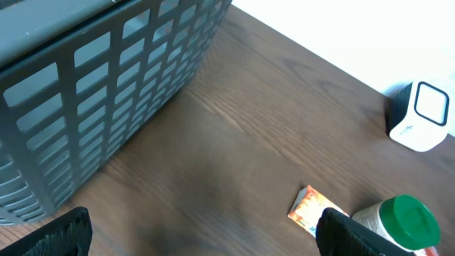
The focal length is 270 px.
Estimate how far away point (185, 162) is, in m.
0.38
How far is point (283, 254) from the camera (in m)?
0.35
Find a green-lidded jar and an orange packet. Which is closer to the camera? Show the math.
Green-lidded jar: at (399, 218), depth ≈ 32.8 cm
Orange packet: at (311, 202), depth ≈ 36.6 cm
Compare the depths: 32.8 < 36.6
Closer to the camera: green-lidded jar
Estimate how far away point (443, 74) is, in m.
0.54
